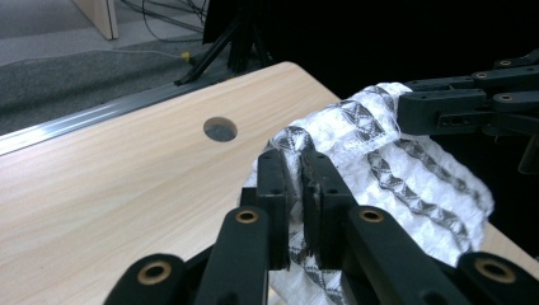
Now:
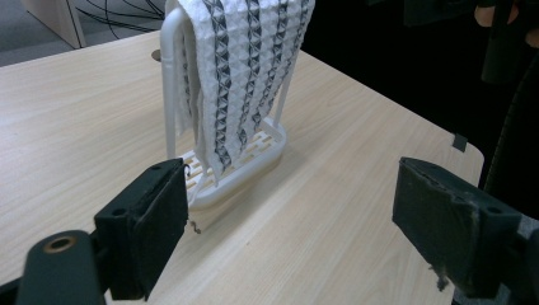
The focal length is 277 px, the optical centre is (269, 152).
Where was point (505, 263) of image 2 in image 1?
on the gripper
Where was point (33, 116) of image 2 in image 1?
[65, 233]
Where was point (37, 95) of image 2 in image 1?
[71, 196]
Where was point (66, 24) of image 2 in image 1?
[101, 13]
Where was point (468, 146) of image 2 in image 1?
out of view
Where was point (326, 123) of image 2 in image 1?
hidden
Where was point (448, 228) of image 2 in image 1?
on the gripper
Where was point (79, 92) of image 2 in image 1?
[120, 190]
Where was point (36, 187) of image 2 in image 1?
out of view
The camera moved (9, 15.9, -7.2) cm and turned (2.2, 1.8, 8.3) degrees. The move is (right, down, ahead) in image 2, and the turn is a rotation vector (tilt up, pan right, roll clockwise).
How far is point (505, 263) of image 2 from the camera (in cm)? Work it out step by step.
In image 1: it moves with the camera, so can't triangulate
Depth ≈ 6.2 cm
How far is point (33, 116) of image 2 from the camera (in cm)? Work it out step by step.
In image 1: (65, 233)
Lens distortion: small
Without the rotation = (65, 233) rotated by (-2.2, -1.8, -8.3) degrees = (64, 277)
Shift in y = 277 - 116 = 161 px
Pixels from centre = 277 - 152 = 125 px
Depth = (focal length × move down - pixels from centre × move ahead) / shift = (277 × 15.9 - 125 × (-7.2)) / 161 = (4404.3 - (-900)) / 161 = 5304.3 / 161 = 32.9 cm
